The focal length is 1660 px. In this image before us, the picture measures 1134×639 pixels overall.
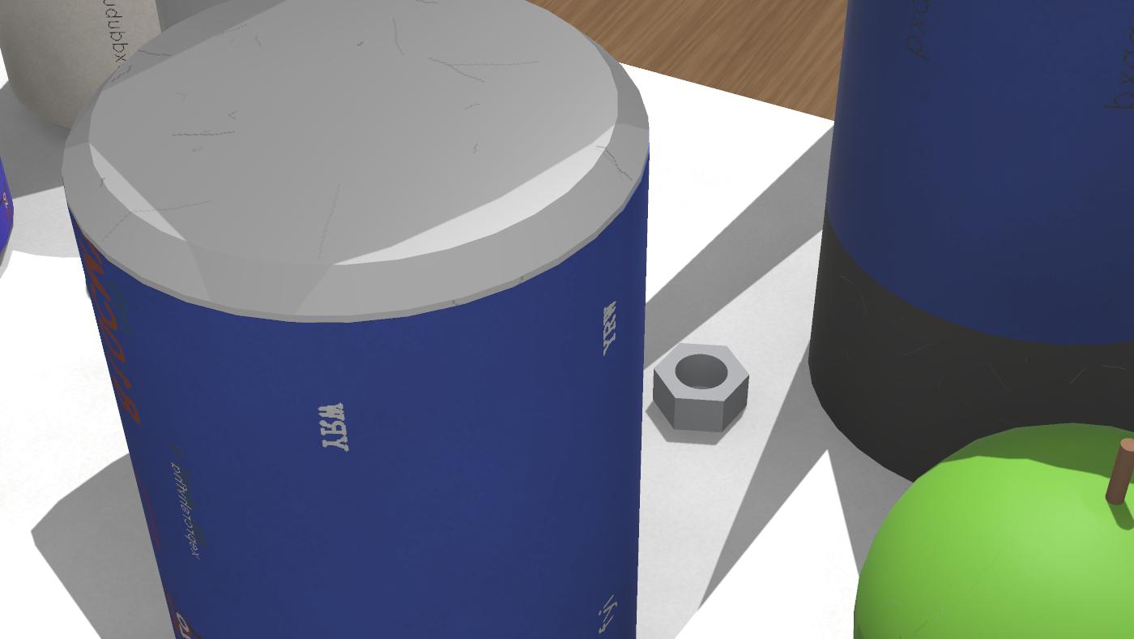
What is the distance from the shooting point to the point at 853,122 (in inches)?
11.22

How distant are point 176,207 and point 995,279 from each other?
14.2 centimetres

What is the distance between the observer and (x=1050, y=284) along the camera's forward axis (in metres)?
0.271

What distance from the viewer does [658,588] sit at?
0.291 meters

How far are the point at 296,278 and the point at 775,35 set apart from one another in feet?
5.139

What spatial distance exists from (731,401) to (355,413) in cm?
13.8

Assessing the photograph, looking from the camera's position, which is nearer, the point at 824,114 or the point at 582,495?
the point at 582,495

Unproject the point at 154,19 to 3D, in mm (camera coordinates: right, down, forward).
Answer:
(-92, -67, 372)

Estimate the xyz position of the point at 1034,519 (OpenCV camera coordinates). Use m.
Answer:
(0.063, 0.027, 0.225)

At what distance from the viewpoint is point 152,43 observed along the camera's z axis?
0.724 ft

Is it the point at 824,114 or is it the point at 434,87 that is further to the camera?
the point at 824,114

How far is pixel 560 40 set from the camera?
0.220 m

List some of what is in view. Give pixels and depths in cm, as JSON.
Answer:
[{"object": "nut", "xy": [703, 373], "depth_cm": 32.9}]

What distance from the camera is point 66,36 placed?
375mm

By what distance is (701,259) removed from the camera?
362mm

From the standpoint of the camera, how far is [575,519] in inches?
8.74

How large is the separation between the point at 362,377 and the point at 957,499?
3.60 inches

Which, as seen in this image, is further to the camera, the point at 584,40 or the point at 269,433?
the point at 584,40
